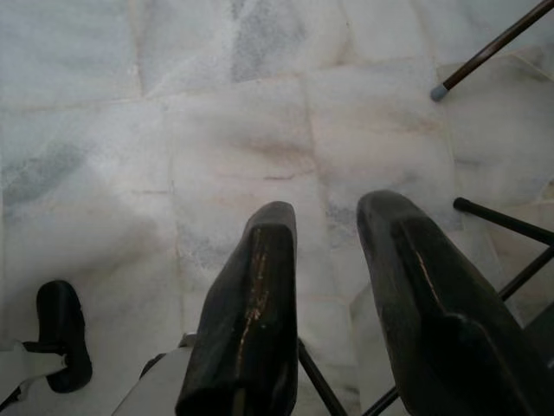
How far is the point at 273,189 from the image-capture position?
690mm

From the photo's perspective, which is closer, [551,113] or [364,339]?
[364,339]

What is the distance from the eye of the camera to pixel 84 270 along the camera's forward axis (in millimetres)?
652

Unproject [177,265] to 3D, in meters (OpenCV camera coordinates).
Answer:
(-0.187, 0.118, 0.661)

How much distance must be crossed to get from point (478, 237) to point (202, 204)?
56.1 centimetres

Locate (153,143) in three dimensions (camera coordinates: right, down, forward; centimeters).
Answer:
(-23.9, -11.6, 68.4)

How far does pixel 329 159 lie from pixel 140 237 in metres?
0.395

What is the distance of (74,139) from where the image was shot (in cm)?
67.6

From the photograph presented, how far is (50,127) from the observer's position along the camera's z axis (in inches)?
26.68

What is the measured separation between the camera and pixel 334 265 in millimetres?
684

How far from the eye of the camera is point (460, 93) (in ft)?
2.459

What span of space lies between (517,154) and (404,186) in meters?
0.278

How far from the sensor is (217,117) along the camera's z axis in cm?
69.8

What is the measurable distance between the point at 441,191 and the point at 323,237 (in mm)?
265

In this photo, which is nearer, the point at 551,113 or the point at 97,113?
the point at 97,113

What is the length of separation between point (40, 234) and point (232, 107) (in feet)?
1.427

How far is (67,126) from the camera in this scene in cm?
67.9

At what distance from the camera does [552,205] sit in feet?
2.452

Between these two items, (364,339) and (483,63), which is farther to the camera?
(483,63)

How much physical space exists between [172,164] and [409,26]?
0.580 meters

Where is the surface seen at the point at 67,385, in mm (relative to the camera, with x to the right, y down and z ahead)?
(-358, 312, 600)
